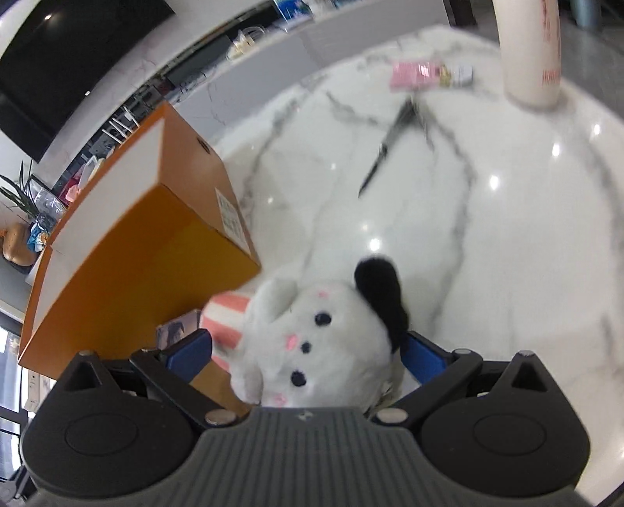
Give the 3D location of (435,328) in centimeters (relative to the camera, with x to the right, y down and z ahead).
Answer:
(7.8, 4.0, 16.4)

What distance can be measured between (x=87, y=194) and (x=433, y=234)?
0.42m

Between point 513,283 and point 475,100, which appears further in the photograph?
point 475,100

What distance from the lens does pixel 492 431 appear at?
0.147ft

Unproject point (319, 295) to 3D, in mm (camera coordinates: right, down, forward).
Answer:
(5, 14, 121)

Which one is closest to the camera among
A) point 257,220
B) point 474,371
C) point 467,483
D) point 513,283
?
point 467,483

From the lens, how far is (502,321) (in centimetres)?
14.5

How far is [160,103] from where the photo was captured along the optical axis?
1.25 meters

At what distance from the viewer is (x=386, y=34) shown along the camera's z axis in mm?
1056

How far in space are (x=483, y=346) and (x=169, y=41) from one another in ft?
5.46

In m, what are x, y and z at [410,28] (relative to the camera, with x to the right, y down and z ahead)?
(0.512, -1.163, 1.032)

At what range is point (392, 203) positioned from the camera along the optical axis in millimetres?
221

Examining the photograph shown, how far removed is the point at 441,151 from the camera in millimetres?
223

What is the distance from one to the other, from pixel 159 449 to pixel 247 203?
10.98 inches

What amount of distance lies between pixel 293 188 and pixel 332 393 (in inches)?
8.30

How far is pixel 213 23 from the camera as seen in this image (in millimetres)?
1037

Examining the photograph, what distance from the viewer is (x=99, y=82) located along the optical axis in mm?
971

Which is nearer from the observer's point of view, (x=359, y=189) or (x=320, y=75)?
(x=359, y=189)

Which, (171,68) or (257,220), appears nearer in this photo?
(257,220)

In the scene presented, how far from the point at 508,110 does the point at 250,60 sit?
1.22 meters

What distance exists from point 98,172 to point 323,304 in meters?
0.36

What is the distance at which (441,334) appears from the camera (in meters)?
0.16

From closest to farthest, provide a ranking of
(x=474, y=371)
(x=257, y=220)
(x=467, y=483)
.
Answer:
(x=467, y=483), (x=474, y=371), (x=257, y=220)
